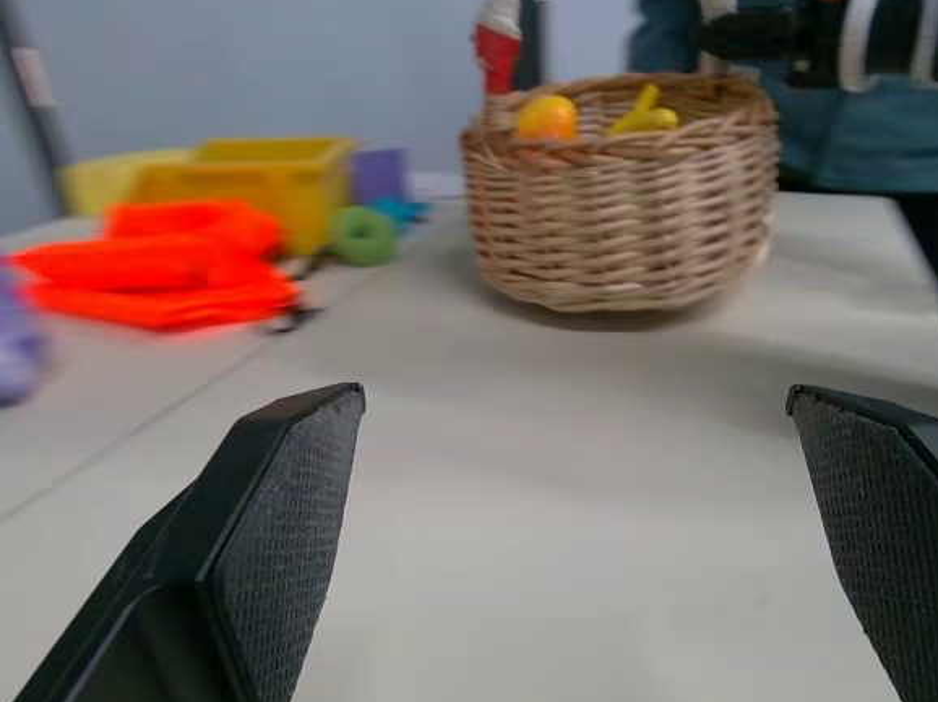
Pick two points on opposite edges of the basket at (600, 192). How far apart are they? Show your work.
True size ≈ 18.5 cm
Edge pixels: (467, 192), (772, 194)
Apparent size = √((772 - 467)² + (194 - 192)²) = 305 px
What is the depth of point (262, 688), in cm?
6.5
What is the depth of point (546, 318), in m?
0.401
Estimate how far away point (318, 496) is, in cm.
8.2
